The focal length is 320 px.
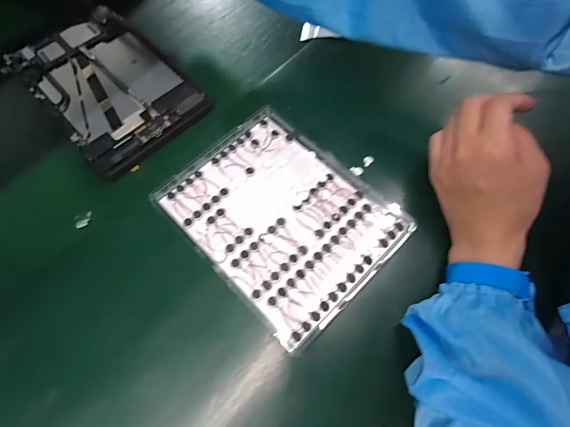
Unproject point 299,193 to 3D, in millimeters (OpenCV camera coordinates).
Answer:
(15, -20, 328)

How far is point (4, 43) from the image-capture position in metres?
0.43

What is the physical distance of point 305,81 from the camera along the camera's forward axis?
0.41 metres

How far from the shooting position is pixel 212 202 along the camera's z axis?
1.075ft

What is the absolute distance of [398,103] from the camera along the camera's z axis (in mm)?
413

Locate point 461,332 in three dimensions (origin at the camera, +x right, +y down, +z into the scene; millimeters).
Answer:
(128, 87, 230)

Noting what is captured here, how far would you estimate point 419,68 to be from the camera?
1.295 ft

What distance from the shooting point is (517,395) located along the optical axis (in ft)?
0.64

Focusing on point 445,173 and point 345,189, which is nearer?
point 445,173

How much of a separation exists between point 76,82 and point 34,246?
0.21 m

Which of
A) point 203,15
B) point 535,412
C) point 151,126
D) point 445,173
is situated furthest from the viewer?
point 203,15

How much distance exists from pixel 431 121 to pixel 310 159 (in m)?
0.18

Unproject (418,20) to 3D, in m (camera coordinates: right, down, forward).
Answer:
(0.128, -0.185, 0.312)

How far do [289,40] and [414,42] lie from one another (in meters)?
0.18

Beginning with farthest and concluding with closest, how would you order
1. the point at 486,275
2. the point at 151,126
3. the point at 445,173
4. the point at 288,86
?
the point at 288,86 → the point at 151,126 → the point at 445,173 → the point at 486,275

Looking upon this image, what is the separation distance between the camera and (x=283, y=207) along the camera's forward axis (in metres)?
0.32

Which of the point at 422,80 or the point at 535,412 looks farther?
the point at 422,80

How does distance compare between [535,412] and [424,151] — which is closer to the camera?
[535,412]

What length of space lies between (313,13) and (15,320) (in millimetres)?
419

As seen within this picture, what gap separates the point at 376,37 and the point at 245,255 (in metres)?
0.26

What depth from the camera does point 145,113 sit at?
14.85 inches

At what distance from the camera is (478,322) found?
0.22 metres

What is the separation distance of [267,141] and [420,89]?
0.21m
